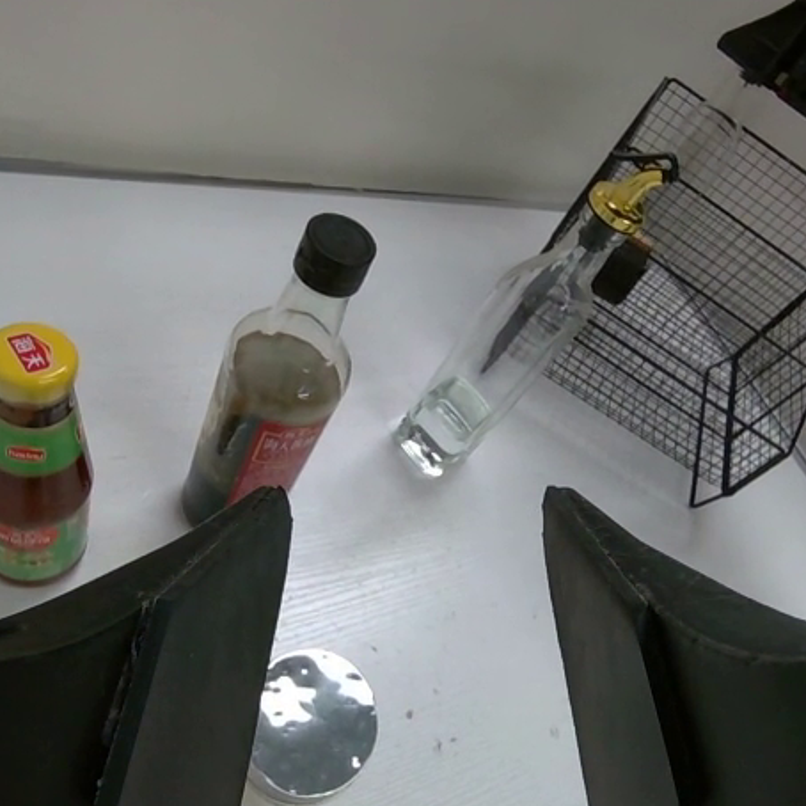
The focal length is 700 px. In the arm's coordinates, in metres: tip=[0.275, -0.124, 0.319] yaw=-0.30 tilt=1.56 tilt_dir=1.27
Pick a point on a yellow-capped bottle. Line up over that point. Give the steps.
Yellow-capped bottle: pixel (32, 474)
Where the gripper would land: (197, 784)
Gap right in the image: about -0.109 m
Gap up in the image: about 0.092 m
Image right, in the arm's axes = (cos(yaw), sin(yaw)) = (cos(-0.30), sin(-0.30)) = (0.955, -0.296)
Image up, in the arm's axes = (-sin(yaw), cos(yaw)) = (0.296, 0.955)
Move = gap right * image right + gap up * image up = -0.109 * (0.955, -0.296) + 0.092 * (0.296, 0.955) = (-0.077, 0.120) m
Target = tip + move = (0.275, -0.124) + (-0.077, 0.120) = (0.198, -0.004) m
Distance to move = sqrt((-0.077)^2 + 0.120^2) = 0.143 m
Lined up to begin with (within 0.02 m)? 0.143 >= 0.02, so no
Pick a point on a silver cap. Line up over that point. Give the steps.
Silver cap: pixel (316, 734)
Where the gripper would land: (197, 784)
Gap right in the image: about 0.025 m
Gap up in the image: about -0.006 m (measured in the arm's xy plane; from this camera angle, the point appears above the landing spot)
Image right, in the arm's axes = (cos(yaw), sin(yaw)) = (cos(-0.30), sin(-0.30)) = (0.955, -0.296)
Image up, in the arm's axes = (-sin(yaw), cos(yaw)) = (0.296, 0.955)
Move = gap right * image right + gap up * image up = 0.025 * (0.955, -0.296) + (-0.006) * (0.296, 0.955) = (0.022, -0.013) m
Target = tip + move = (0.275, -0.124) + (0.022, -0.013) = (0.297, -0.137) m
Distance to move = sqrt(0.022^2 + (-0.013)^2) = 0.026 m
Lined up to begin with (within 0.02 m)? 0.026 >= 0.02, so no
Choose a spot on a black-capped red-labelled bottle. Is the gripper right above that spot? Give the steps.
Black-capped red-labelled bottle: pixel (284, 370)
Where the gripper would land: (197, 784)
Gap right in the image: about -0.016 m (measured in the arm's xy plane; from this camera angle, the point appears right of the landing spot)
Gap up in the image: about 0.148 m
Image right, in the arm's axes = (cos(yaw), sin(yaw)) = (cos(-0.30), sin(-0.30)) = (0.955, -0.296)
Image up, in the arm's axes = (-sin(yaw), cos(yaw)) = (0.296, 0.955)
Move = gap right * image right + gap up * image up = -0.016 * (0.955, -0.296) + 0.148 * (0.296, 0.955) = (0.029, 0.146) m
Target = tip + move = (0.275, -0.124) + (0.029, 0.146) = (0.304, 0.022) m
Distance to move = sqrt(0.029^2 + 0.146^2) = 0.149 m
Lined up (within 0.02 m)? 0.149 >= 0.02, so no
